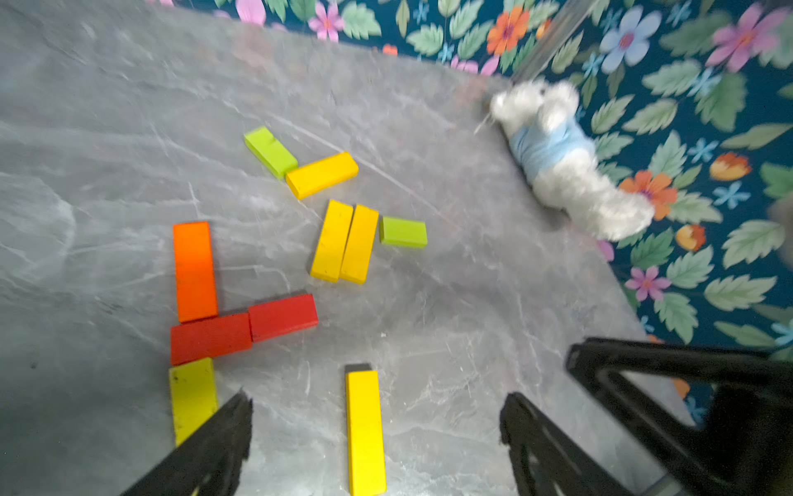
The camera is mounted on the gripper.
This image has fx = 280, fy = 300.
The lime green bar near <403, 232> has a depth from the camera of 35.4 centimeters.
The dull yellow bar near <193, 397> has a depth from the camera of 21.7 centimeters.
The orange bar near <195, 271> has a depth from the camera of 25.2 centimeters.
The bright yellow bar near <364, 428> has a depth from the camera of 25.1 centimeters.
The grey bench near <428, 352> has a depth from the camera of 31.4 centimeters.
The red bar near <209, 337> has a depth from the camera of 23.7 centimeters.
